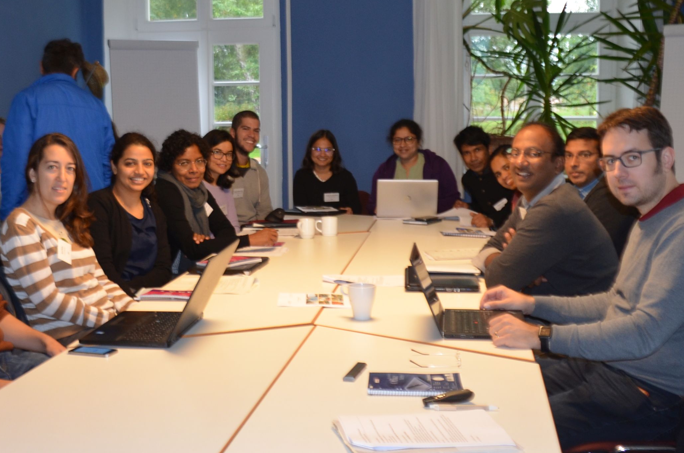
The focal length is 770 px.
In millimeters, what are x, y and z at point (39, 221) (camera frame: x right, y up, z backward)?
(-1125, 18, -2795)

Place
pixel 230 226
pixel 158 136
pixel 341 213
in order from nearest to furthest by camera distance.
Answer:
pixel 230 226 < pixel 341 213 < pixel 158 136

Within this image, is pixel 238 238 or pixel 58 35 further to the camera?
pixel 58 35

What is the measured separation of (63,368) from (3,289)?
3.13 ft

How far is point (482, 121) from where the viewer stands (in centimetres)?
674

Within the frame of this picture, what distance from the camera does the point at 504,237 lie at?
3707mm

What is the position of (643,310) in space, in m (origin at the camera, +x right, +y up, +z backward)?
(0.83, -0.23, -2.22)

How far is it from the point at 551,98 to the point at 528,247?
385 cm

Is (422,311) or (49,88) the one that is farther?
(49,88)

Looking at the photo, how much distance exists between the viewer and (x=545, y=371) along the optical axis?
2.71 m

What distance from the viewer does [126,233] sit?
334cm

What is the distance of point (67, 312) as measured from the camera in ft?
8.97

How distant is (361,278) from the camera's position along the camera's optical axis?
3134 millimetres

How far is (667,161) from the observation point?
2324 millimetres

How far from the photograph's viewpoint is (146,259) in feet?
11.6

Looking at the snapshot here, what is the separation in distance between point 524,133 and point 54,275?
1925 millimetres

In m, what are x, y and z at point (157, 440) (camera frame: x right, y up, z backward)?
(-0.37, -0.43, -1.55)

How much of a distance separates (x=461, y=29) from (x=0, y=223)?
3.93 meters

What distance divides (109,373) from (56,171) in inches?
43.0

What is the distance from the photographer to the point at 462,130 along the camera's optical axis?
608cm

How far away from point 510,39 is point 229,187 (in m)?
2.78

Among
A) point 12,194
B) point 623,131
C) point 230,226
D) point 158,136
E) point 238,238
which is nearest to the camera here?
point 623,131

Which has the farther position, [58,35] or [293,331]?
[58,35]
